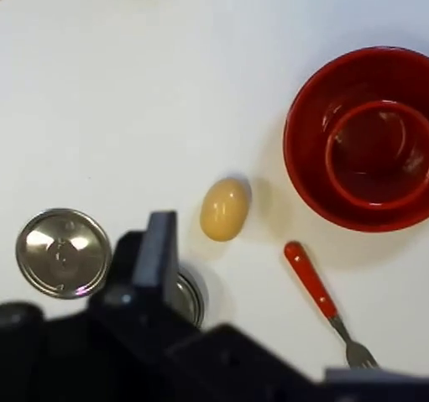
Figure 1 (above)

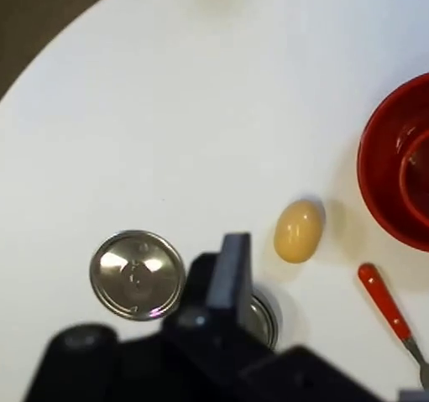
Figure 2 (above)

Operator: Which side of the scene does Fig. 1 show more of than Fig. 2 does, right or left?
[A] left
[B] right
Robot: B
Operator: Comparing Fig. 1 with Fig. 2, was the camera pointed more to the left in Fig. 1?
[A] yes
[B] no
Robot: B
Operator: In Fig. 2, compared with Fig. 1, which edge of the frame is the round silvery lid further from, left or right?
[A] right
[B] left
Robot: B
